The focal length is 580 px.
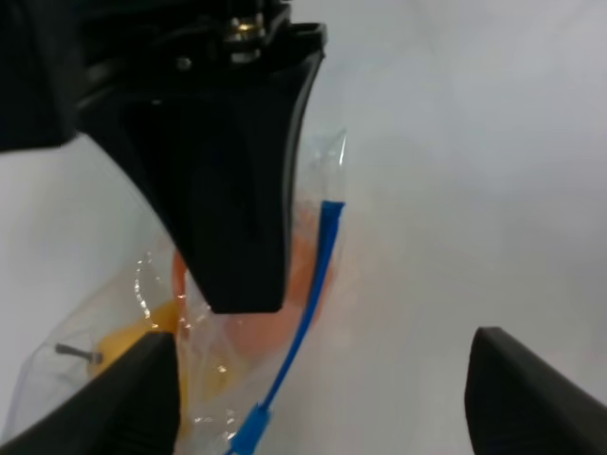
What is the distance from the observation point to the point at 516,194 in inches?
10.85

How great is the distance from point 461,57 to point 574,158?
0.262 ft

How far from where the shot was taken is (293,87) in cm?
11.3

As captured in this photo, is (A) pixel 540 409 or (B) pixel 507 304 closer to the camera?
(A) pixel 540 409

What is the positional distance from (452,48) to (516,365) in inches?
9.52

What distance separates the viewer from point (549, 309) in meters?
0.26

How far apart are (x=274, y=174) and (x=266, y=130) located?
0.043 feet

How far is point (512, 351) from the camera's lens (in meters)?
0.10

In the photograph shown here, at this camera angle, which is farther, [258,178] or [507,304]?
[507,304]

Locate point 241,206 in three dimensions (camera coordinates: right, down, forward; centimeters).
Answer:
(-1.5, -0.4, 13.7)

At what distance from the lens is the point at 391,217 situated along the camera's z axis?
30.7 centimetres

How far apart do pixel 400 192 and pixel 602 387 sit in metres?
0.13

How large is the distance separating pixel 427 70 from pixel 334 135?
0.06 m

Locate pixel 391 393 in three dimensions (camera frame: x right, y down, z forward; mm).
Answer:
(45, 85, 291)

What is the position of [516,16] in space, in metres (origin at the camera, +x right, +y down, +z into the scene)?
(0.107, -0.104, 0.291)

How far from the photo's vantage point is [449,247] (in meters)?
0.29

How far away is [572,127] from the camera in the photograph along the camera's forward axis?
267 mm

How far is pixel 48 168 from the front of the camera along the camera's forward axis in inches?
17.07

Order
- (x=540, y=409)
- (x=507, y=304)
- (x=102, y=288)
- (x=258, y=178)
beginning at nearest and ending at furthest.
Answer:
1. (x=540, y=409)
2. (x=258, y=178)
3. (x=507, y=304)
4. (x=102, y=288)

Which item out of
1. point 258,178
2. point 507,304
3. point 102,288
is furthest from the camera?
point 102,288

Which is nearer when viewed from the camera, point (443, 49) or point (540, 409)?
point (540, 409)

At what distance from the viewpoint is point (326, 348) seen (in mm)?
314
